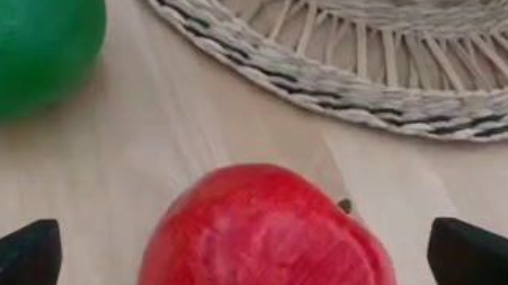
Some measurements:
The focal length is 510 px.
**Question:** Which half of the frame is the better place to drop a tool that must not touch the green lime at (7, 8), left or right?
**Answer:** right

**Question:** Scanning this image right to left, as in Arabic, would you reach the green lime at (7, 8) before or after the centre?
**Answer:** after

